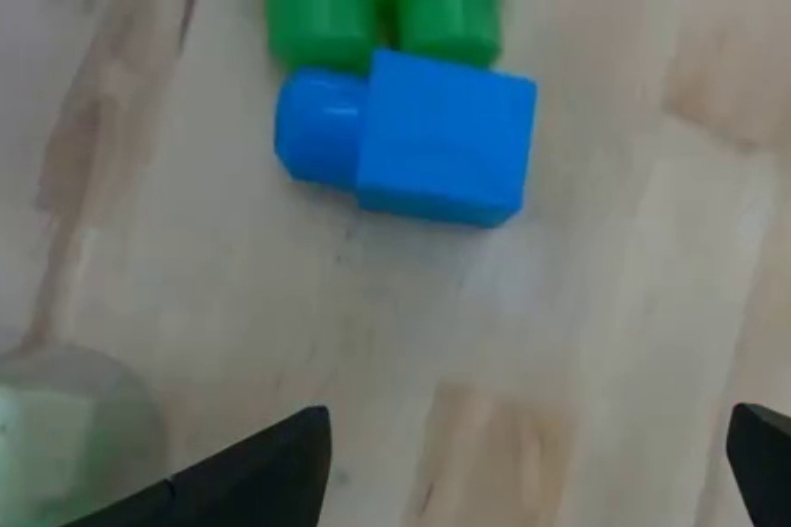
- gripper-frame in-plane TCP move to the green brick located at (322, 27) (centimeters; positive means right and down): -4.7, -7.5
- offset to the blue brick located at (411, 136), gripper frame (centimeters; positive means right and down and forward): -2.6, -5.1, +4.1
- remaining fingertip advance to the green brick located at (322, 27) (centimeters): 4.9
